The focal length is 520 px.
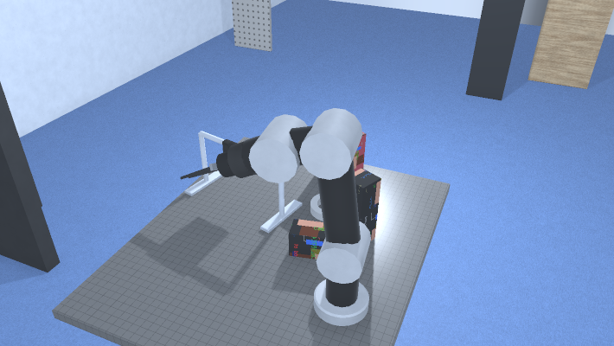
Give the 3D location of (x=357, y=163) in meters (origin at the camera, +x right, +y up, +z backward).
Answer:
(0.151, 0.029, -1.530)

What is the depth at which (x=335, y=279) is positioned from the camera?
1.09 meters

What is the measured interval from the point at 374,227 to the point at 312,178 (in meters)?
0.34

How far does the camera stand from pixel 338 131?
0.93 metres

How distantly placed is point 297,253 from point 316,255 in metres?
0.05

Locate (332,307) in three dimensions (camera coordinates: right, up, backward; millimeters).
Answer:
(58, -303, -1157)

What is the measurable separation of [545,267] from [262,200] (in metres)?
1.41

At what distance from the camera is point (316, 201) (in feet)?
4.97

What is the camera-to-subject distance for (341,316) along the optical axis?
1139mm

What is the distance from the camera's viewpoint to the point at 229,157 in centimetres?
103.8

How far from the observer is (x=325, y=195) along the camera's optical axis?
100.8 centimetres

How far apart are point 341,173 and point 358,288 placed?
34.2 centimetres

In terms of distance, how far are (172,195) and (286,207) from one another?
1.34 meters

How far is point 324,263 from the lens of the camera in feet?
3.54

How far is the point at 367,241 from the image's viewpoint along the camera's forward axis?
1.11 metres

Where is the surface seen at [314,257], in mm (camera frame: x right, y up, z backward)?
(19, -219, -1336)

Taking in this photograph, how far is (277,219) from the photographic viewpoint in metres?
1.46
